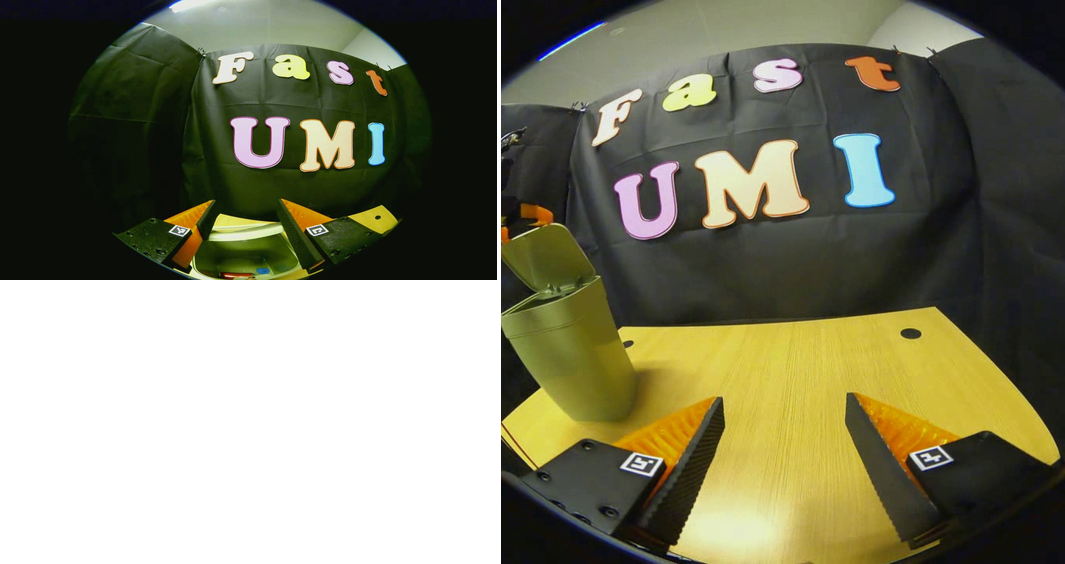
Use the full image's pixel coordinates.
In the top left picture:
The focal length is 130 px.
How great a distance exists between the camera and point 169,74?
48.6 centimetres

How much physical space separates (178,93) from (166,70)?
0.20 metres

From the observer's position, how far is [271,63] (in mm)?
612

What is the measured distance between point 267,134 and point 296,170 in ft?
0.82

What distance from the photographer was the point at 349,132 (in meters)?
0.49

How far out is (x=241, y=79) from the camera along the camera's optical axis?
653 mm

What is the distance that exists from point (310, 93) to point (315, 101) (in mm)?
58

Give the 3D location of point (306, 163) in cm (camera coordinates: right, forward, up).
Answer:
(28.8, 55.6, -12.2)

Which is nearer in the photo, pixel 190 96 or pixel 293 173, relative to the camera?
pixel 293 173

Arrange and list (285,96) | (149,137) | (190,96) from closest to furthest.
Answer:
(149,137)
(285,96)
(190,96)

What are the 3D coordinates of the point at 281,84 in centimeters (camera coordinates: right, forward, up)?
(18.3, 59.9, 35.3)

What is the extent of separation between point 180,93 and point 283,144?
2.272 ft

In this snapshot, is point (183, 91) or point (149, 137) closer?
point (149, 137)

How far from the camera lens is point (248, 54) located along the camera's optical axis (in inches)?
25.46

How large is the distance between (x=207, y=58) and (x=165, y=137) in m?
0.75

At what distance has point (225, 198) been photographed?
2.329ft

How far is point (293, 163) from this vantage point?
0.57 metres

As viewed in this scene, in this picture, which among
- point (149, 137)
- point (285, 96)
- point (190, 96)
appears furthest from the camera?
point (190, 96)

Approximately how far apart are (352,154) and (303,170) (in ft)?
0.97

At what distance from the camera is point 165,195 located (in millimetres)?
560

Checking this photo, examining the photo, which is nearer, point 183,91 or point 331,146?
point 331,146

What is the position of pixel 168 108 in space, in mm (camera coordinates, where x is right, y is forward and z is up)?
(-449, 560, 209)

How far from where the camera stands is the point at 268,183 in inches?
24.34
